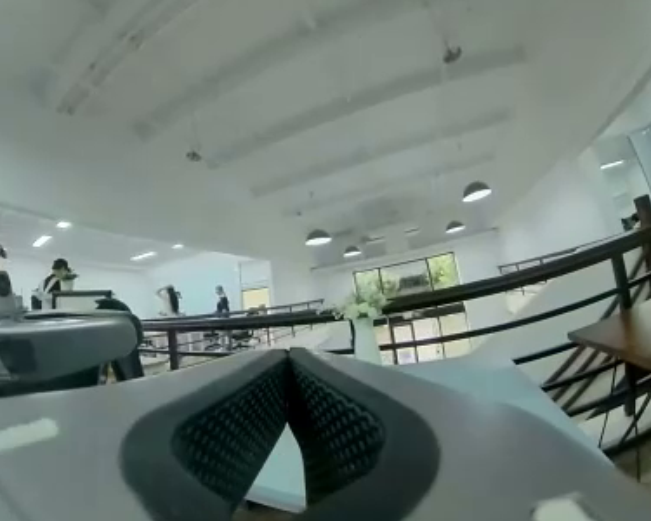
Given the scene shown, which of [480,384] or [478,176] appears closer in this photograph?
[480,384]

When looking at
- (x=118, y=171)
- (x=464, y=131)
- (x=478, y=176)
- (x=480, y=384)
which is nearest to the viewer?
(x=480, y=384)

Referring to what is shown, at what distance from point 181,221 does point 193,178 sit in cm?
81.5

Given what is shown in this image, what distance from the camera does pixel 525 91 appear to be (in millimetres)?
3219

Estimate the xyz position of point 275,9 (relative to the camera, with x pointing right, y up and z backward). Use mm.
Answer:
(-405, 2298, -1754)

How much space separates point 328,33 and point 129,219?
3382mm

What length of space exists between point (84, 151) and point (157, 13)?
1983 millimetres

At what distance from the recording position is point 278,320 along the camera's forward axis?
1.504 metres

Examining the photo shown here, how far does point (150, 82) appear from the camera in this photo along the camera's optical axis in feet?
7.064

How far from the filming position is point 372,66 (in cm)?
276.5

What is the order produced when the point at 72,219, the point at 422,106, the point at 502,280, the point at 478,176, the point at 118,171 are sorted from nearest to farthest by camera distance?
the point at 502,280 < the point at 72,219 < the point at 118,171 < the point at 422,106 < the point at 478,176

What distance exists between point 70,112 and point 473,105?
227.30 inches

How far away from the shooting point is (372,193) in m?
6.092

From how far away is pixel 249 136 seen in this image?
3.684m

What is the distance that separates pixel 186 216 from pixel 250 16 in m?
3.173

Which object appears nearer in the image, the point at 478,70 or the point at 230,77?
the point at 230,77

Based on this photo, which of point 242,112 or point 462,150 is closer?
point 242,112

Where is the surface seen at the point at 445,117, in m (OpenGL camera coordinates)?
(2.094, 2.350, -3.922)

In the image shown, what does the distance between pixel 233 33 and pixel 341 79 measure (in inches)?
58.53

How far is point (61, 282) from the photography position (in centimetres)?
134.7

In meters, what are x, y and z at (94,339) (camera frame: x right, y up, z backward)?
(-0.130, -0.050, -0.117)

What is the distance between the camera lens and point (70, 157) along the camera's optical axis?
82.12 inches

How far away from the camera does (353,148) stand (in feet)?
14.836
